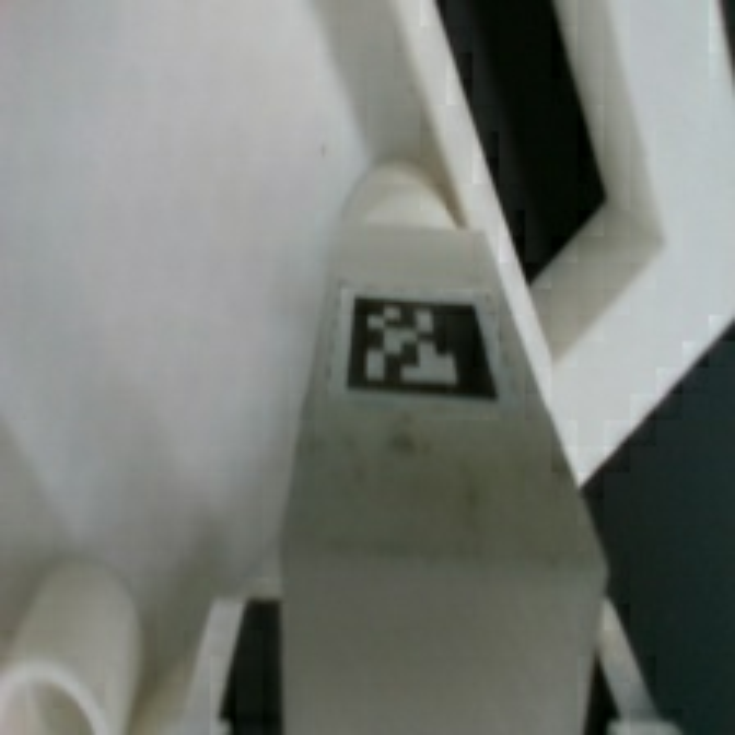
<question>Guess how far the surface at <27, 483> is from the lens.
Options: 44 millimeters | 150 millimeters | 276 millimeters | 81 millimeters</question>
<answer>150 millimeters</answer>
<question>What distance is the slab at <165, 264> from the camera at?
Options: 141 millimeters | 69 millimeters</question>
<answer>141 millimeters</answer>
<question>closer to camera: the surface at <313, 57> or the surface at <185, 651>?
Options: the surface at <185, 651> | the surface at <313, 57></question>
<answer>the surface at <313, 57></answer>
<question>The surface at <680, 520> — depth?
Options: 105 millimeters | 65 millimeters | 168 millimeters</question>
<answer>168 millimeters</answer>
